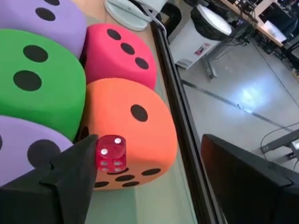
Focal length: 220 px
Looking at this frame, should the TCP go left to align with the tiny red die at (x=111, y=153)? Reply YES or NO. YES
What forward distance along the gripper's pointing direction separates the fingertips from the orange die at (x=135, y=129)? Roughly 49 mm
